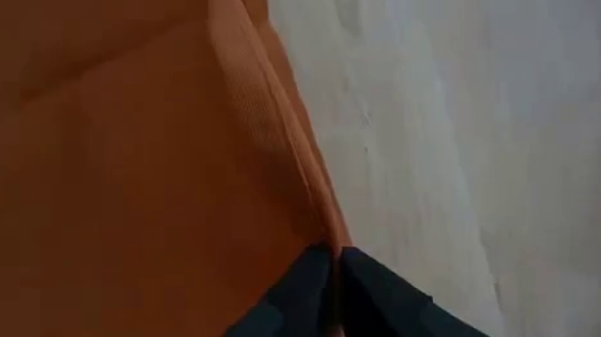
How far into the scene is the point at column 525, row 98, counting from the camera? I'd estimate 24.8 centimetres.
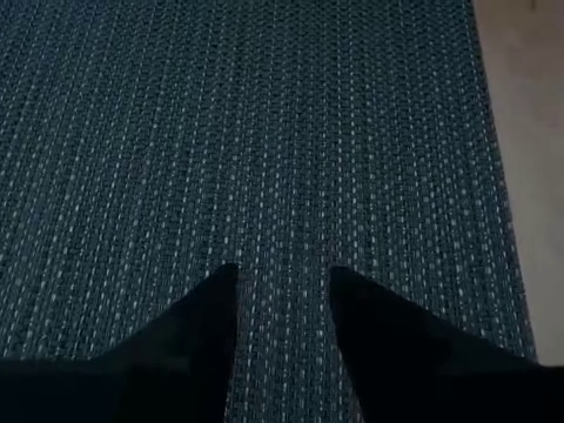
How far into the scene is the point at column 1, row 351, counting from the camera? I'd estimate 14.1 centimetres.
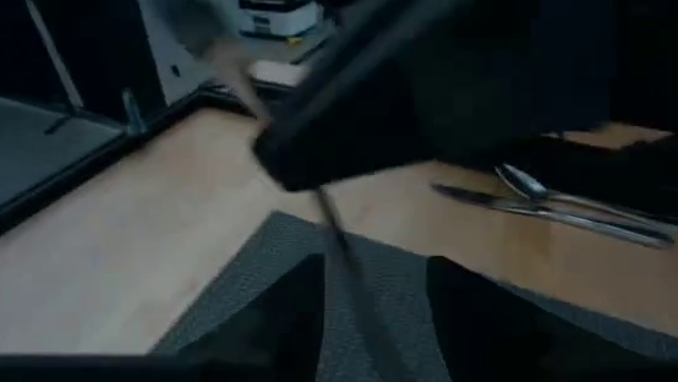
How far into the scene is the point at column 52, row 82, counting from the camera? I'd estimate 218.9 centimetres.
